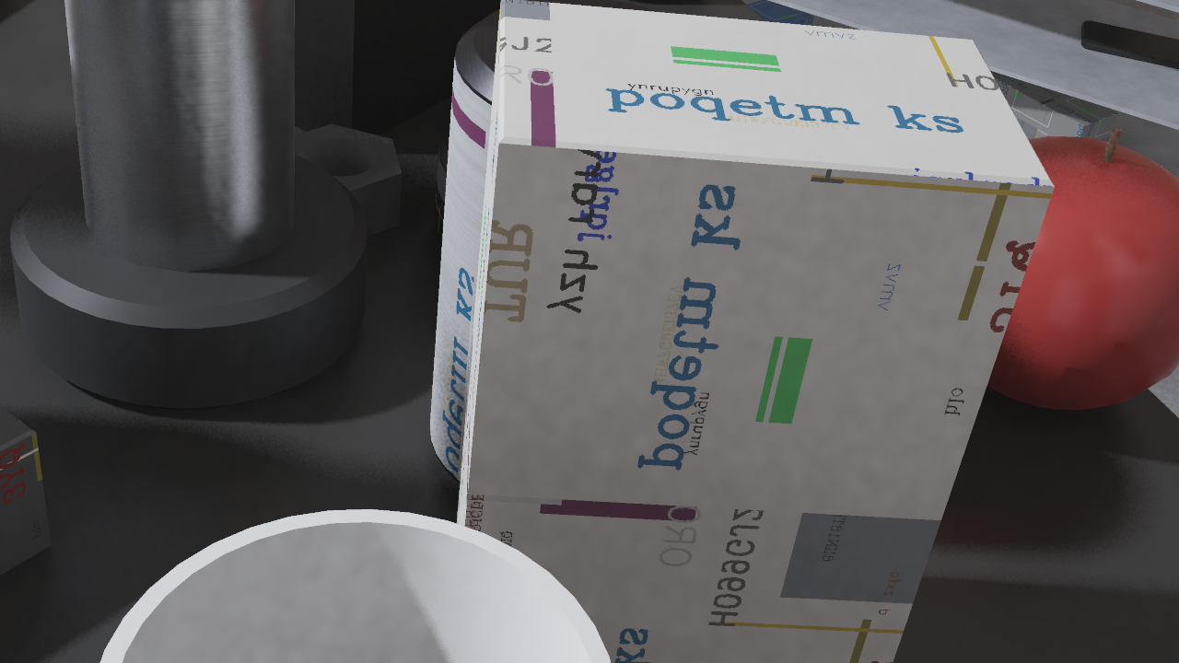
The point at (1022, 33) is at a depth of 1.900 metres.
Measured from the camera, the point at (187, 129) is 0.390 metres away.
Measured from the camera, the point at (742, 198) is 0.264 metres away.
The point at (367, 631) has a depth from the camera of 0.255 metres.
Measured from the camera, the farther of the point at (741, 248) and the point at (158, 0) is the point at (158, 0).
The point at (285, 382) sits 0.427 metres from the camera.
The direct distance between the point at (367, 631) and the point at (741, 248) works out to 0.093 metres.
